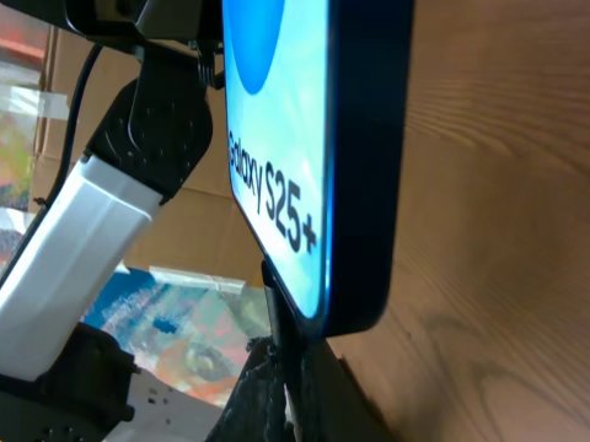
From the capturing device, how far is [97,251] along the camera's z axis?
0.823 feet

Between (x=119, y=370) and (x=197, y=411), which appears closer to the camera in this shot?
(x=119, y=370)

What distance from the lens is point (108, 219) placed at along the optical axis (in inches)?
9.63

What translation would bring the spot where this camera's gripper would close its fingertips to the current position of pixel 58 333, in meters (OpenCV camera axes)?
(-0.160, 0.043, 0.173)

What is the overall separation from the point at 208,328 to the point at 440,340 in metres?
0.691

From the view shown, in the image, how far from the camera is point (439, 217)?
512 millimetres

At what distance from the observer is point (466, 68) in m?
0.520

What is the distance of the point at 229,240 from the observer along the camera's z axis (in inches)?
36.71

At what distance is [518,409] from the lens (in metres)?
0.361

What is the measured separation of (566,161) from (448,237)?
15.6 cm

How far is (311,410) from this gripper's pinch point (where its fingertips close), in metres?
0.032

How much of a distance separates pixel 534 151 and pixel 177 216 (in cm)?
70.1

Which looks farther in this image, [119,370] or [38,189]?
[38,189]

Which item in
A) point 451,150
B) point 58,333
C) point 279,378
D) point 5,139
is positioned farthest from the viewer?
point 5,139

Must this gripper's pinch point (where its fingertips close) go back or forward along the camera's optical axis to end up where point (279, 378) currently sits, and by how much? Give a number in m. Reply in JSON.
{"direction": "back", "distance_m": 0.021}

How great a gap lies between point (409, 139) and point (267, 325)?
63.9 cm

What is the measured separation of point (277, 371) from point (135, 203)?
197 mm

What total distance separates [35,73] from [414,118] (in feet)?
2.457

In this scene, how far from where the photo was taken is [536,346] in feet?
1.171

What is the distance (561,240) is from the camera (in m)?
0.356

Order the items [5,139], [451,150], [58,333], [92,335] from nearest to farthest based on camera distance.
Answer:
[58,333] < [92,335] < [451,150] < [5,139]

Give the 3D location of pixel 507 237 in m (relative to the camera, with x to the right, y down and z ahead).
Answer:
(0.214, 0.017, 0.411)

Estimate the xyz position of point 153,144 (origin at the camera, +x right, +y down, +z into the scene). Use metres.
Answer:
(-0.083, -0.045, 0.228)

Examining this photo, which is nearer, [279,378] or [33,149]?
[279,378]

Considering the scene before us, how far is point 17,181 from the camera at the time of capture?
835 mm

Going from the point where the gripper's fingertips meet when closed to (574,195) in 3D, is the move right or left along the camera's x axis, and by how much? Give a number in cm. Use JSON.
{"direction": "right", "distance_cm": 24.6}

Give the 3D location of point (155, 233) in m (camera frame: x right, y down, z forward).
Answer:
(-0.317, 0.029, 0.893)
